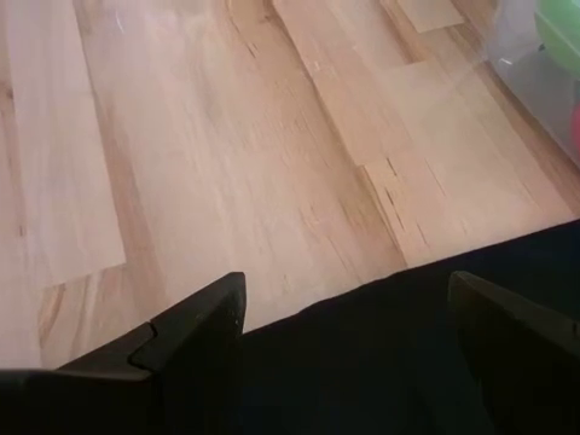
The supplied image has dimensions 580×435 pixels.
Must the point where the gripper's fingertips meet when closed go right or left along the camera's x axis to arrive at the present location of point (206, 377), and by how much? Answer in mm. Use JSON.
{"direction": "left", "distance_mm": 35}

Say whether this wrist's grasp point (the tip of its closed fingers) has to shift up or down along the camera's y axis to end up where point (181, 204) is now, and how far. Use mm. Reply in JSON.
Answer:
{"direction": "up", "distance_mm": 26}

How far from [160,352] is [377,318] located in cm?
14.1

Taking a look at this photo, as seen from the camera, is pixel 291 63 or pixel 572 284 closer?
pixel 572 284

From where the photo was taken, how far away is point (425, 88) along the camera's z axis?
26.3 centimetres

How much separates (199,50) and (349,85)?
10.7 centimetres

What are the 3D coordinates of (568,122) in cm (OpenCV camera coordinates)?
(16.4, -5.6, 21.9)

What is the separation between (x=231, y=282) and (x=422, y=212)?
157 mm

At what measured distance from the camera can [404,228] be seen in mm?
218

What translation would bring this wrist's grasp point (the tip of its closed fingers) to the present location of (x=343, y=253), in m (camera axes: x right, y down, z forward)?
(0.011, 0.000, 0.104)

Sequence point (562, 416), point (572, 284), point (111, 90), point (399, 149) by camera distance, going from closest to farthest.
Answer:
point (562, 416)
point (572, 284)
point (399, 149)
point (111, 90)

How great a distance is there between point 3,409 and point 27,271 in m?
0.205

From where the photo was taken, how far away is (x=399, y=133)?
9.71 inches

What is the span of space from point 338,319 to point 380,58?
18.9cm

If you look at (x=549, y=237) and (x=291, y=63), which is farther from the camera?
(x=291, y=63)

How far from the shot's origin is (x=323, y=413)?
0.169 meters

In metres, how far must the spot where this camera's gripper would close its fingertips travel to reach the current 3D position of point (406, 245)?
0.115

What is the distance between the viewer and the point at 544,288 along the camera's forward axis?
0.196 meters

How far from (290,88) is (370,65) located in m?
0.060

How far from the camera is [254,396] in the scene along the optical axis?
171 mm

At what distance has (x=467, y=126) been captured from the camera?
0.249 meters

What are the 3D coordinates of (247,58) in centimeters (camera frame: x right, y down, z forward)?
(-2.9, -11.0, 27.5)

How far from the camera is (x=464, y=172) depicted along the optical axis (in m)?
0.234

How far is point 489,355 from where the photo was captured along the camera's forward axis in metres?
0.084

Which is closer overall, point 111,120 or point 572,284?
point 572,284

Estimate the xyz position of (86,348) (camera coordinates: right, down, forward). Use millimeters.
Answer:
(-96, 62, 193)

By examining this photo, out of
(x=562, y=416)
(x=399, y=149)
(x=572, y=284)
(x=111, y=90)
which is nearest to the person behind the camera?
(x=562, y=416)
